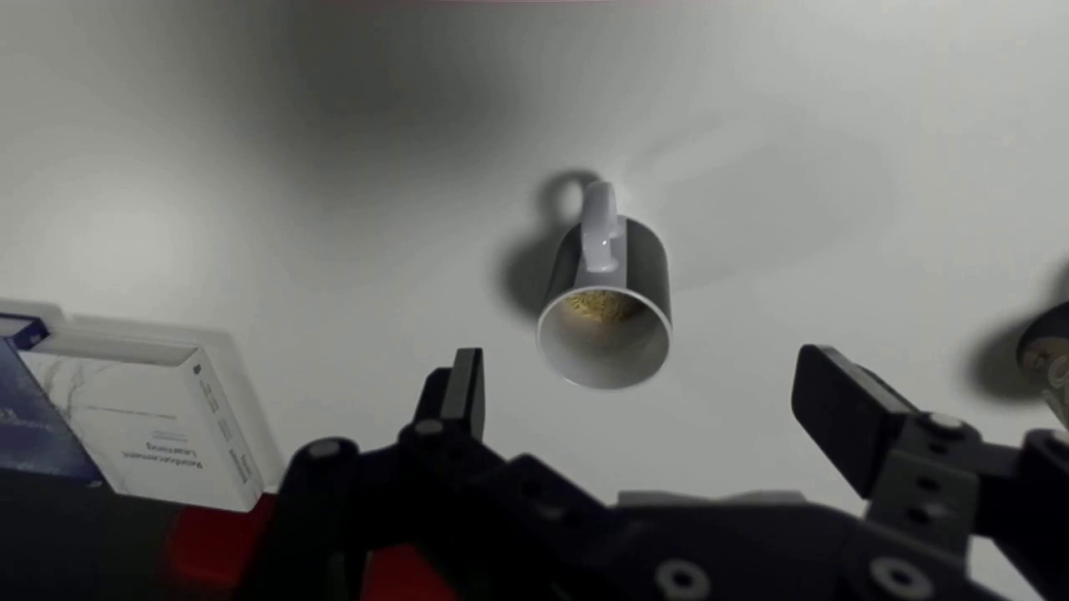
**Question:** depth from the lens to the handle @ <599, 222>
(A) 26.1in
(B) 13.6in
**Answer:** (B) 13.6in

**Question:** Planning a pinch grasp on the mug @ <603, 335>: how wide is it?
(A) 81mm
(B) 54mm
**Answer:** (A) 81mm

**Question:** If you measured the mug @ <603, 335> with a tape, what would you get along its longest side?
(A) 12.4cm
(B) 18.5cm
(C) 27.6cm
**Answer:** (A) 12.4cm

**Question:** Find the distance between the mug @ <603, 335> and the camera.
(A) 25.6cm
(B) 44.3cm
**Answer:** (B) 44.3cm

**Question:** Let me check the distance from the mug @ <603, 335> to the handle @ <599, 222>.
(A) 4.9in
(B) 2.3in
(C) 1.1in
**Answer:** (A) 4.9in

